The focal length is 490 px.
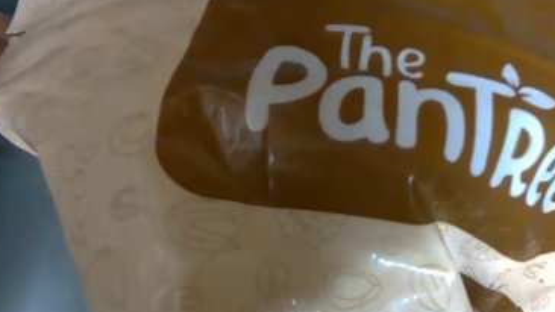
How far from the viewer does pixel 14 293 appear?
132 mm

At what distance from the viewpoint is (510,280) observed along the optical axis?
8.4 centimetres

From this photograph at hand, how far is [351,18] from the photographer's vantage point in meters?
0.078

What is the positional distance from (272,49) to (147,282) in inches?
1.51

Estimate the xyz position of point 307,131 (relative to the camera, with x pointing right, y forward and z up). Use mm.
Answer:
(5, 72, 4)

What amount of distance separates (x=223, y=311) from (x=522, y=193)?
5.1 cm

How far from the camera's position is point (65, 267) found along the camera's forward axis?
0.135 meters

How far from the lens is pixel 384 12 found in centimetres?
7.8

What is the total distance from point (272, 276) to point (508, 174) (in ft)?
0.135

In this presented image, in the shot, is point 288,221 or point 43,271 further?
point 43,271

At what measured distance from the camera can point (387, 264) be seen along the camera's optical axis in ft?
0.218

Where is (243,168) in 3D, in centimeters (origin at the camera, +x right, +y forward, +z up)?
(-0.5, 7.1, -0.2)

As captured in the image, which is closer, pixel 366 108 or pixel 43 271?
pixel 366 108

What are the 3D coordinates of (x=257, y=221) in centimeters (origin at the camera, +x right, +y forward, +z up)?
(-0.3, 6.9, -0.9)

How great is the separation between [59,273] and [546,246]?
118 mm

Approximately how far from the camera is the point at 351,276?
0.214 ft

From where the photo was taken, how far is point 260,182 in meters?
0.070

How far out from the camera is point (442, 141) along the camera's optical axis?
0.073 m

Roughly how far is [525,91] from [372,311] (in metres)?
0.044
